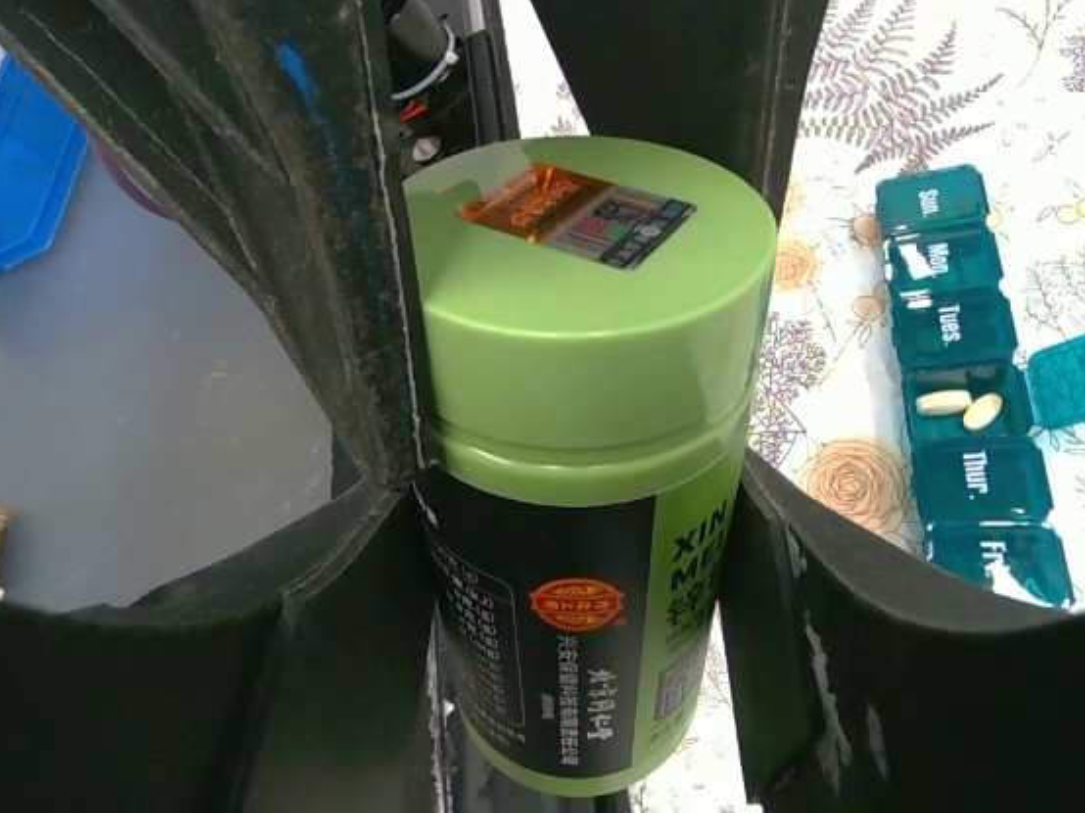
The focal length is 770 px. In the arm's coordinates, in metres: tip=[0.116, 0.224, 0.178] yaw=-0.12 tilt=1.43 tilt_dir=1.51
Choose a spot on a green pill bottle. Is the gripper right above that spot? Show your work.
Green pill bottle: pixel (594, 269)
Where the gripper would land: (581, 450)
Offset right in the picture ≈ 0.030 m
Offset up in the picture ≈ -0.010 m, ignoring height (the point only appears above the landing spot because of the viewpoint)
Picture right, in the arm's axes = (cos(yaw), sin(yaw)) = (cos(-0.12), sin(-0.12)) = (0.993, -0.120)
Picture up, in the arm's axes = (-sin(yaw), cos(yaw)) = (0.120, 0.993)
Move = offset right × picture right + offset up × picture up = 0.030 × (0.993, -0.120) + (-0.010) × (0.120, 0.993) = (0.029, -0.014) m
Target = tip + move = (0.116, 0.224) + (0.029, -0.014) = (0.145, 0.210) m
Distance to move = √(0.029² + (-0.014)²) = 0.032 m
Lined up (within 0.02 m)? 0.032 ≥ 0.02, so no
